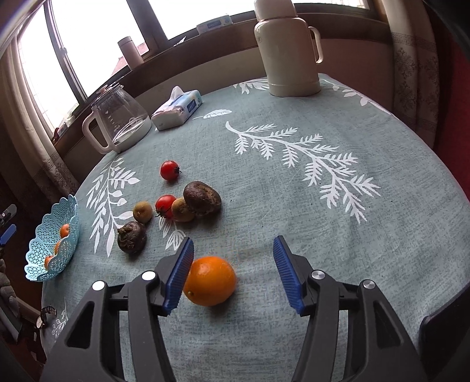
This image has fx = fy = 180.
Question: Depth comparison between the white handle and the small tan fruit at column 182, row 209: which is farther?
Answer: The white handle is further away.

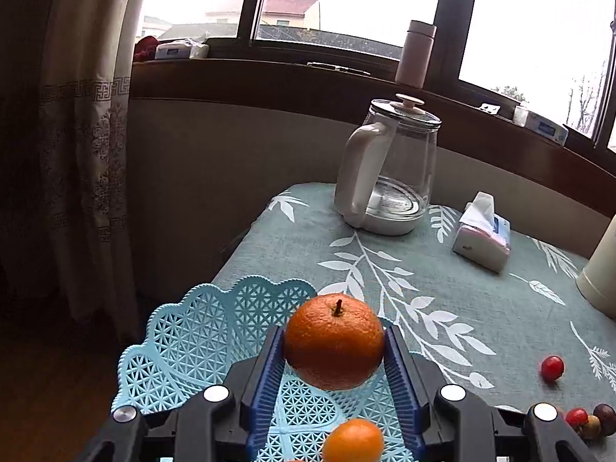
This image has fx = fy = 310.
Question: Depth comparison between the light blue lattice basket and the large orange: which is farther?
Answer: The light blue lattice basket is further away.

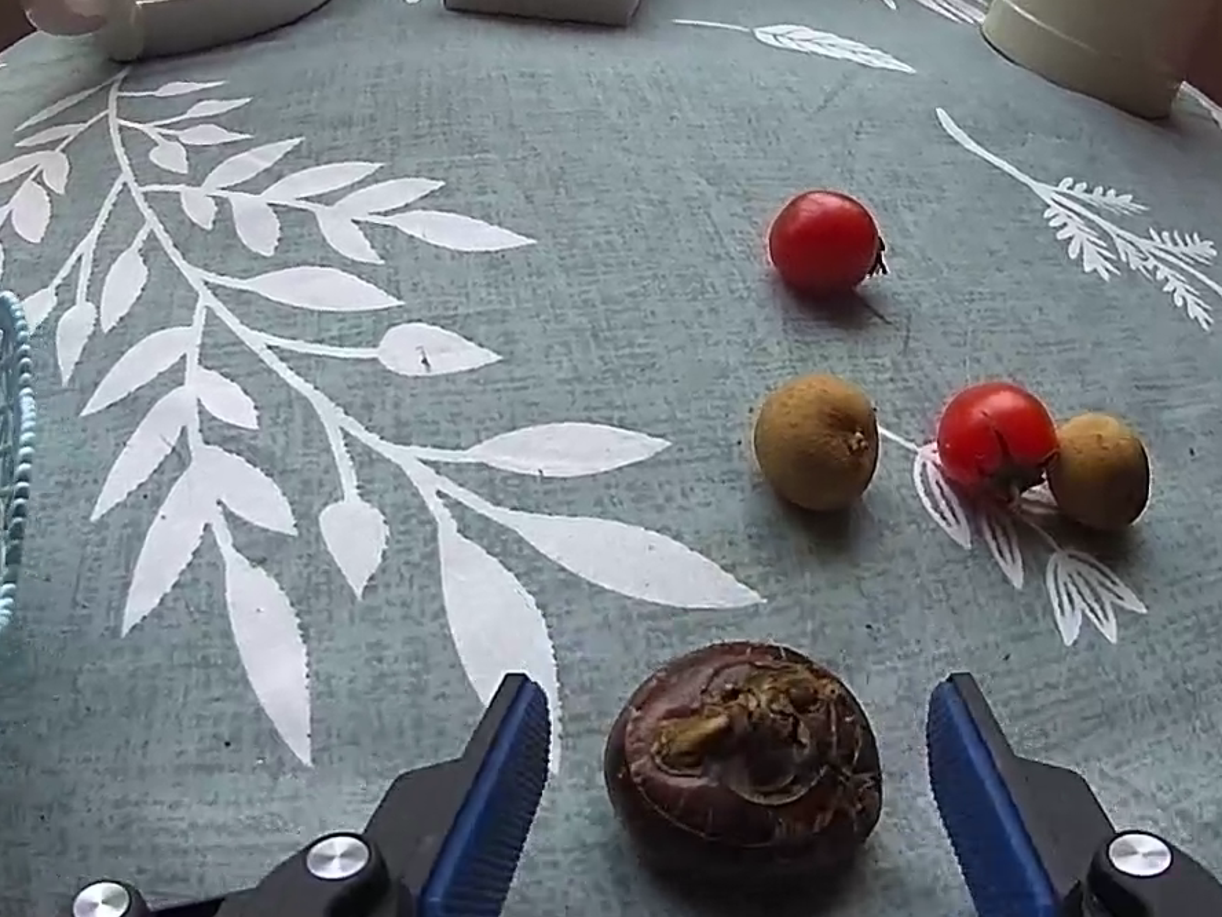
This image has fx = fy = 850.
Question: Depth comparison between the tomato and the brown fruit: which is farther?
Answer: The tomato is further away.

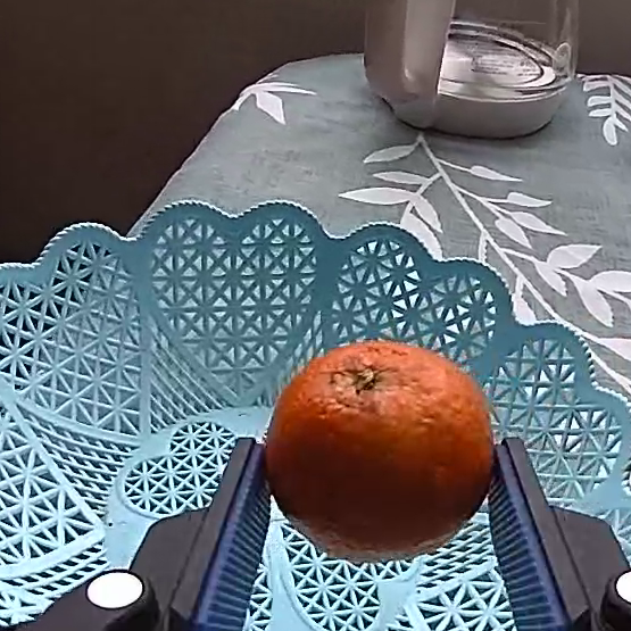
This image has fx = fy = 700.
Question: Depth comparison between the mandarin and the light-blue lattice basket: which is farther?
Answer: The light-blue lattice basket is further away.

